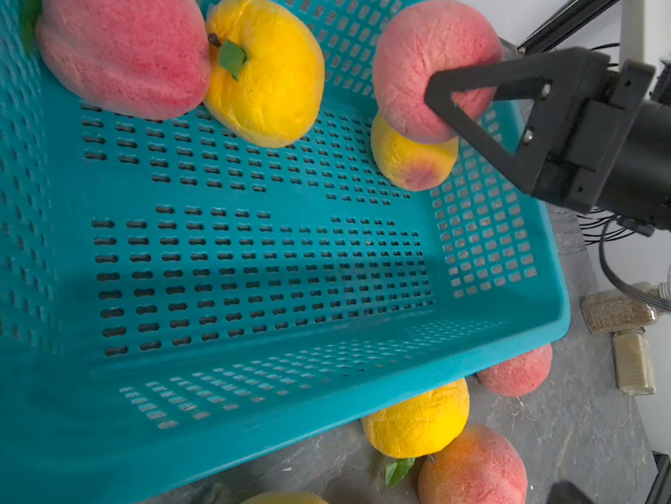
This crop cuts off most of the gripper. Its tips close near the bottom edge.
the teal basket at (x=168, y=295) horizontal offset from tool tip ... left 0.122 m
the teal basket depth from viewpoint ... 0.217 m
